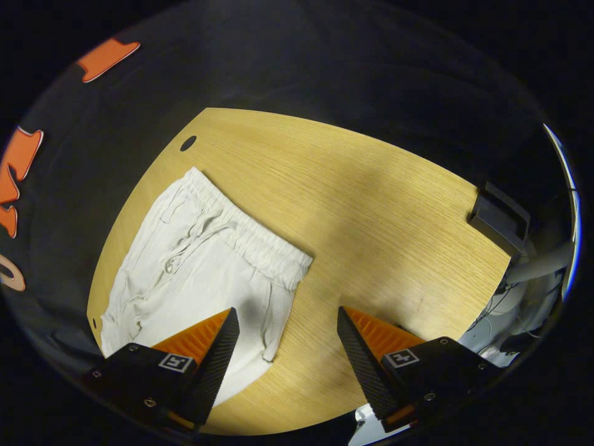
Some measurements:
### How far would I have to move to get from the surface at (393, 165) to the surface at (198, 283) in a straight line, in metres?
0.288 metres

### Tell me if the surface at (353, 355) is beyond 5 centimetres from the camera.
yep

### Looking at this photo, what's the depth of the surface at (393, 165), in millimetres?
213 millimetres

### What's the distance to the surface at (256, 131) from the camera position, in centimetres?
32.1 centimetres

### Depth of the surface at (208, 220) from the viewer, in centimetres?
24.8 centimetres

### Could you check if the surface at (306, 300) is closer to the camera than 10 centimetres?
nope

